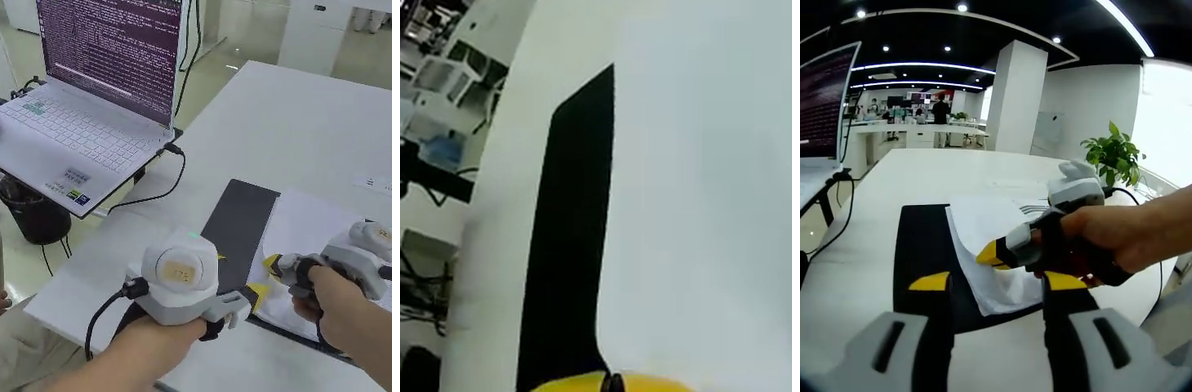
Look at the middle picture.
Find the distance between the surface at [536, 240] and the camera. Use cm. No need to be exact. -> About 27 centimeters.
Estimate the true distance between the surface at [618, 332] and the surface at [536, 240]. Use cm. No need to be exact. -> About 12 centimeters.
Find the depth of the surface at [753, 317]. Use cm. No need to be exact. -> About 12 centimeters.
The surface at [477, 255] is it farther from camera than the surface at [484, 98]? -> Nope.
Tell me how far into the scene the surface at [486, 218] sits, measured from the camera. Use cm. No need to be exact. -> About 38 centimeters.
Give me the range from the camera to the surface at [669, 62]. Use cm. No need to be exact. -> About 22 centimeters.
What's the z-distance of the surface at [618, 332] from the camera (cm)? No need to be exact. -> About 17 centimeters.
